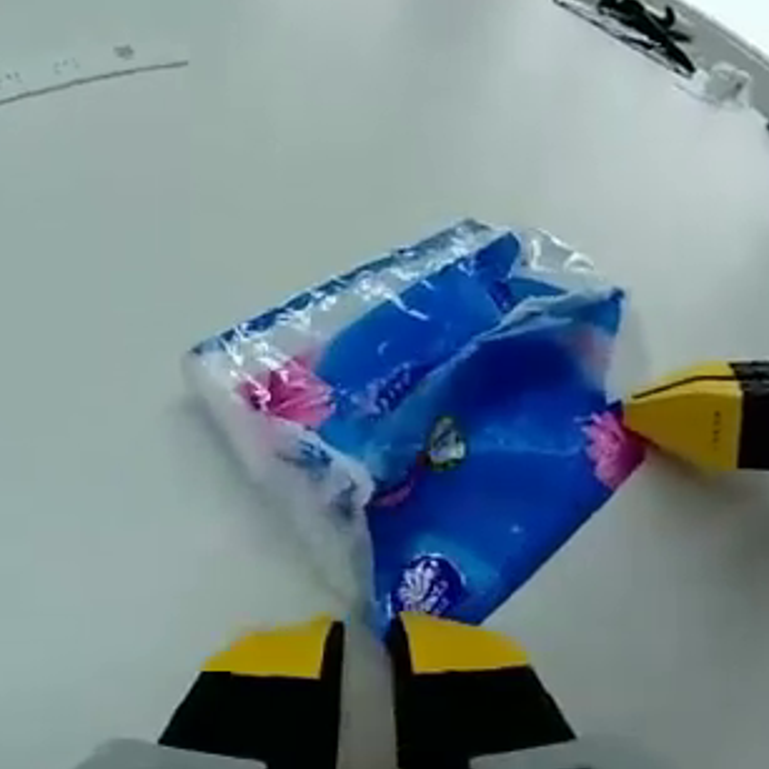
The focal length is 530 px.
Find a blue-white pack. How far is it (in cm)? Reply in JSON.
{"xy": [419, 414], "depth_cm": 14.0}
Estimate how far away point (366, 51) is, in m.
0.358
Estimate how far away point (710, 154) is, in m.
0.480
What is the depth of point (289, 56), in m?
0.321
